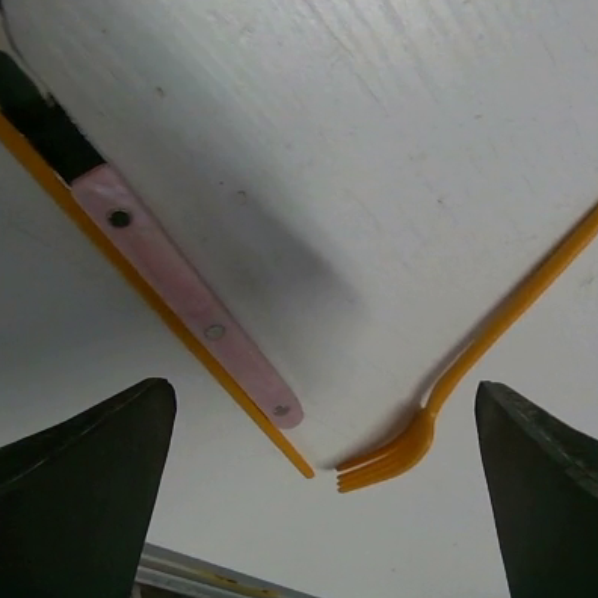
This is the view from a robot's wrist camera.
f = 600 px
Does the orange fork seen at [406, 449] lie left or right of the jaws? right
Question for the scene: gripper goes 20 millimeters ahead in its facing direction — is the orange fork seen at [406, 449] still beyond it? yes
